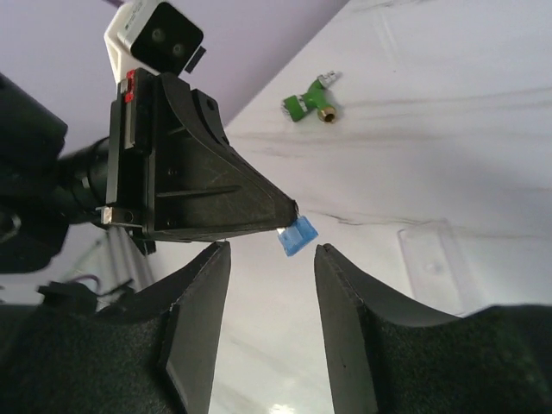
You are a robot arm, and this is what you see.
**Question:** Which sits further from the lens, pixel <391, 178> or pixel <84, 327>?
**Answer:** Pixel <391, 178>

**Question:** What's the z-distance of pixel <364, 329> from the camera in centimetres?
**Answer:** 6.8 centimetres

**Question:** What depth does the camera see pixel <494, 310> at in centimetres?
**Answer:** 3.4 centimetres

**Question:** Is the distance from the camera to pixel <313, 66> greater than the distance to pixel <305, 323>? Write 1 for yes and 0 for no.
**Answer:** 1

